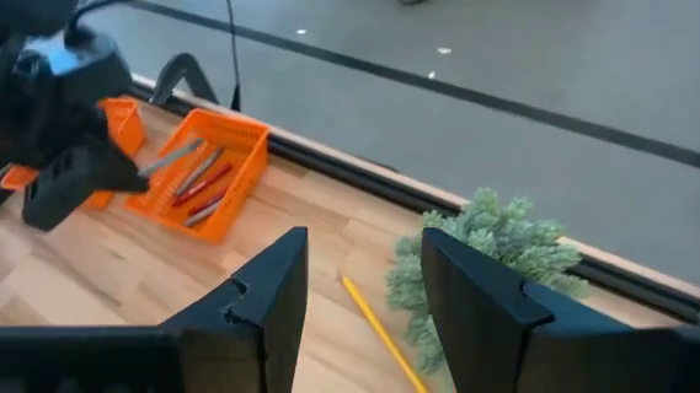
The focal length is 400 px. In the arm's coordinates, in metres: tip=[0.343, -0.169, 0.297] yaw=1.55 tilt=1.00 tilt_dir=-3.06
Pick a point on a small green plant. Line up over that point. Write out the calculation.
Small green plant: pixel (511, 236)
Where the gripper would land: below the picture
Gap right in the picture ~ 0.090 m
Gap up in the picture ~ 0.082 m
Picture right, in the arm's axes = (cos(yaw), sin(yaw)) = (cos(1.55), sin(1.55)) = (0.021, 1.000)
Picture up, in the arm's axes = (-sin(yaw), cos(yaw)) = (-1.000, 0.021)
Move = gap right * picture right + gap up * picture up = 0.090 * (0.021, 1.000) + 0.082 * (-1.000, 0.021) = (-0.080, 0.092) m
Goal = tip + move = (0.343, -0.169) + (-0.080, 0.092) = (0.263, -0.077) m
Length of the move = sqrt((-0.080)**2 + 0.092**2) = 0.122 m
Lined up before moving (within 0.02 m)? 0.122 >= 0.02, so no
